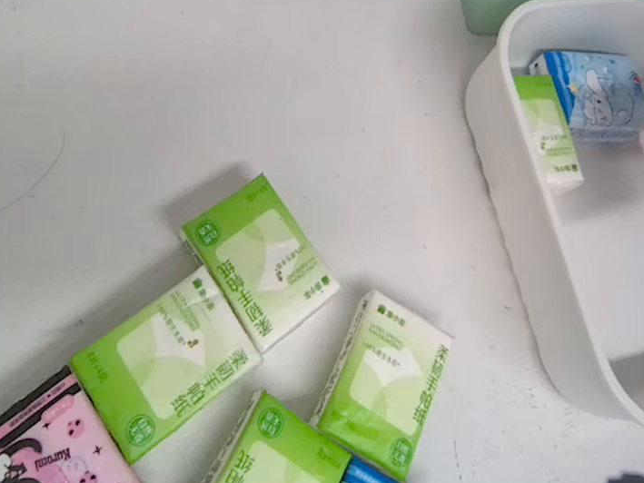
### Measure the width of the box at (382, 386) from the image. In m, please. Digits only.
0.053

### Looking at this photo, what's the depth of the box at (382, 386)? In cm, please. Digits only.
30.9

